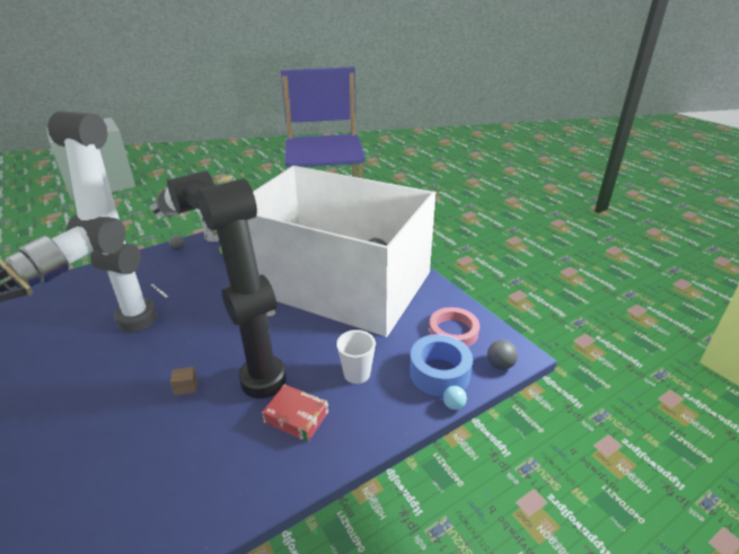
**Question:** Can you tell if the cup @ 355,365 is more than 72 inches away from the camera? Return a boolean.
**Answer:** False

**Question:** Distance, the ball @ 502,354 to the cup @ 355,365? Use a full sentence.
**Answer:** The ball @ 502,354 and the cup @ 355,365 sit about 10.8 inches from each other.

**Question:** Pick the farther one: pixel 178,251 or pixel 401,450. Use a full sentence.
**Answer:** Of pixel 178,251 and pixel 401,450, the more distant from the viewpoint is pixel 178,251.

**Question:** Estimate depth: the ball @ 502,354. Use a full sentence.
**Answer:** Relative to the camera, the ball @ 502,354 sits at a depth of 36.1 inches.

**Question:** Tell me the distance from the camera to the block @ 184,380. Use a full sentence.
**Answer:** Measured from the camera, the block @ 184,380 is 34.8 inches away.

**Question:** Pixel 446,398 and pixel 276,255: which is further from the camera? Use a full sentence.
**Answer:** Of pixel 446,398 and pixel 276,255, the camera is farther from pixel 276,255.

